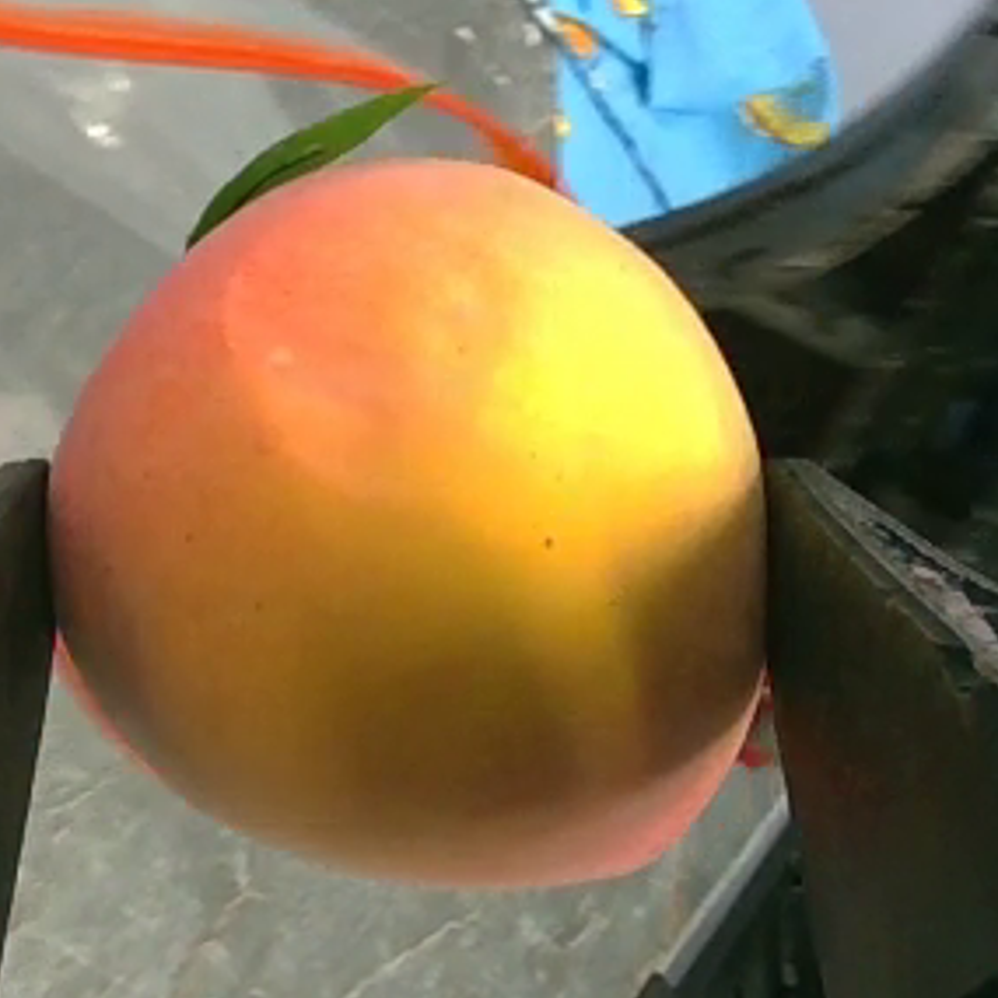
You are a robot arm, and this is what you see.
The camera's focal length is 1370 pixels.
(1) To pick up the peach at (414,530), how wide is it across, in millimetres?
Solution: Around 67 mm across.
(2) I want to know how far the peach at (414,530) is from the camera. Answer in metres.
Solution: Approximately 0.113 m.
